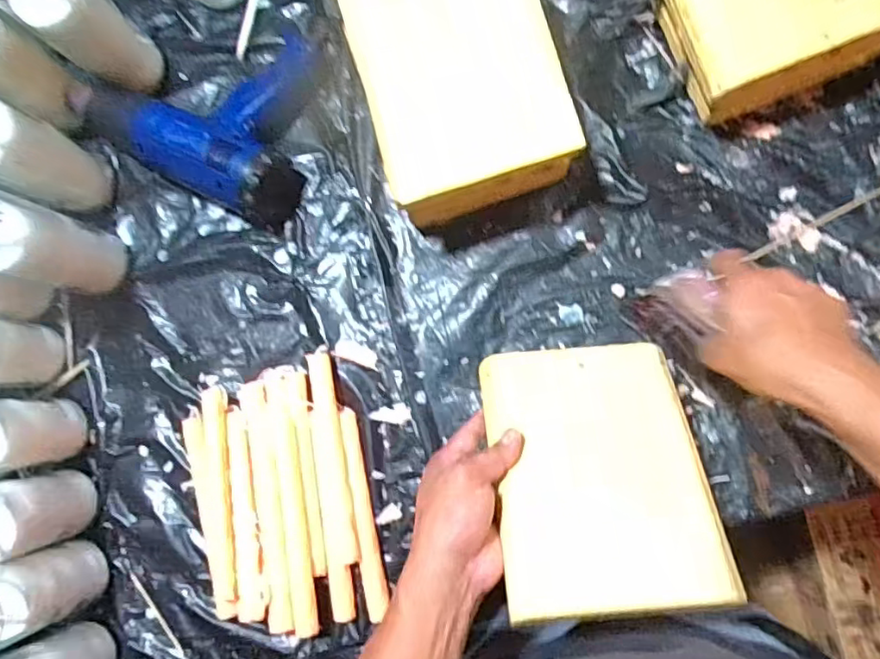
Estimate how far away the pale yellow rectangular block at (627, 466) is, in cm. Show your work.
Opposite edges: (591, 346), (625, 615)
Real size ≈ 20.9 cm
Size in pixels = √((625 - 591)² + (615 - 346)²) = 271 px
Focal length ≈ 590 px
Depth = focal length · real size / size in pixels = 590 · 20.9 / 271 = 45.5 cm
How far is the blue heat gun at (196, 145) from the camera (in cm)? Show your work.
Opposite edges: (69, 98), (312, 98)
Real size ≈ 24.6 cm
Size in pixels = 312 - 69 = 243 px
Depth = focal length · real size / size in pixels = 590 · 24.6 / 243 = 59.7 cm
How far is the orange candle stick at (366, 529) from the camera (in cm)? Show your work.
Opposite edges: (344, 407), (380, 620)
Real size ≈ 20.6 cm
Size in pixels = √((380 - 344)² + (620 - 407)²) = 216 px
Depth = focal length · real size / size in pixels = 590 · 20.6 / 216 = 56.3 cm
